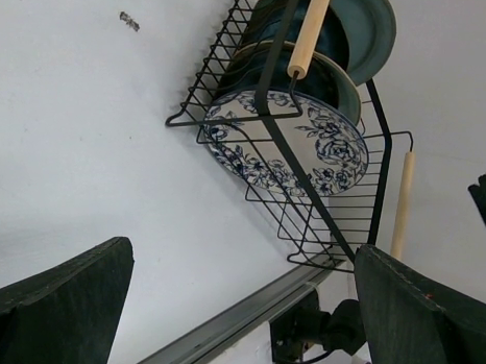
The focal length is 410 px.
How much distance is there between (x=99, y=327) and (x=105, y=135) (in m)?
0.35

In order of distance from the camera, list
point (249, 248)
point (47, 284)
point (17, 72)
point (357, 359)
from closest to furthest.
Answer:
point (47, 284), point (17, 72), point (249, 248), point (357, 359)

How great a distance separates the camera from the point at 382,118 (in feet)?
2.61

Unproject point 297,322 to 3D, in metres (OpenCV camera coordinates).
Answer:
(0.103, 0.264, 0.757)

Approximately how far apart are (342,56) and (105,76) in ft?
1.15

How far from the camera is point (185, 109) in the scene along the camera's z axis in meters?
0.52

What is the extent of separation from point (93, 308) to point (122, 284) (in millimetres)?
26

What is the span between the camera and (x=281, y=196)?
740 mm

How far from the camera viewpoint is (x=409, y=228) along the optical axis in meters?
0.93

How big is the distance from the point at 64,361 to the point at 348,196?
83.9 cm

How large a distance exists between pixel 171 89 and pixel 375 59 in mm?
333

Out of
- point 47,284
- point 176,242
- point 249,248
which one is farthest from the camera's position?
point 249,248

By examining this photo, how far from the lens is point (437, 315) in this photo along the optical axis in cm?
7.8

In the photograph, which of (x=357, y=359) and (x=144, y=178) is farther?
(x=357, y=359)

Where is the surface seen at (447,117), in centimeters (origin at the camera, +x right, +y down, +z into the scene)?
(43.8, -13.8, 86.3)

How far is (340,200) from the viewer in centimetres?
90.6

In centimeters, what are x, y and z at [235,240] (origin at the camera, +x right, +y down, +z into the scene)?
(-1.2, 9.0, 62.7)

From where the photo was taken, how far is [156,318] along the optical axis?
0.49 meters

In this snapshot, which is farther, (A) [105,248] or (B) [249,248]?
(B) [249,248]

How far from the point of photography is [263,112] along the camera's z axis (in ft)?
1.38

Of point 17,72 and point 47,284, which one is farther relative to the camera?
point 17,72

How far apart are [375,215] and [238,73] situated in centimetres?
39.1

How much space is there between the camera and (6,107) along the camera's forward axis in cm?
35.4
